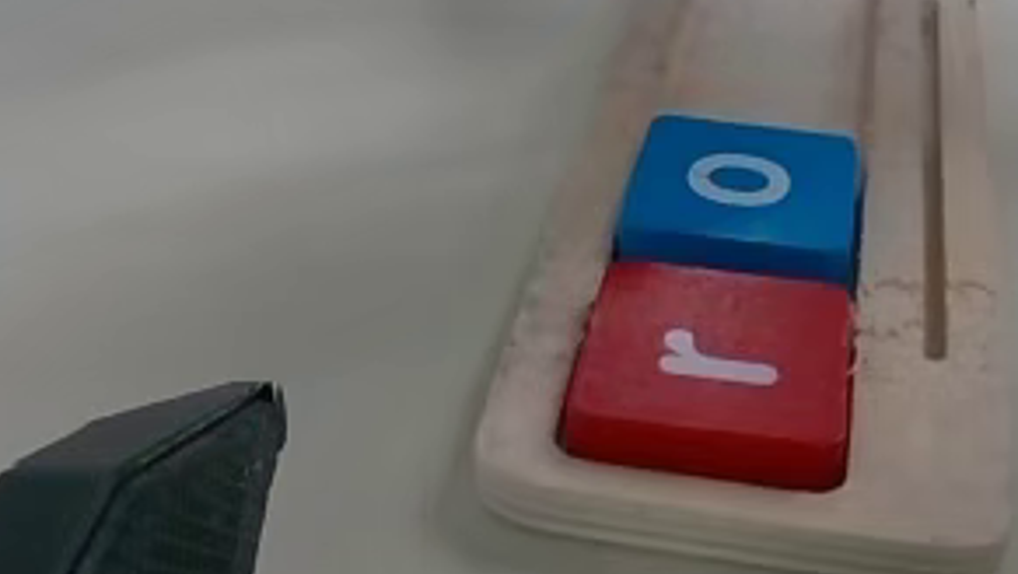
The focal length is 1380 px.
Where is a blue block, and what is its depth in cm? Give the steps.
Position in the image: (725, 197)
Opposite edges: (630, 182), (855, 211)
Span in pixels = √((855 - 630)² + (211 - 182)²) = 227 px
Actual span ≈ 3.0 cm
Depth = focal length × actual span / span in pixels = 1380 × 3.0 / 227 = 18.2 cm
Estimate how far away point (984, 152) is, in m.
0.21
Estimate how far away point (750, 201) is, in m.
0.18
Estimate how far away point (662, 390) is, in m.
0.15
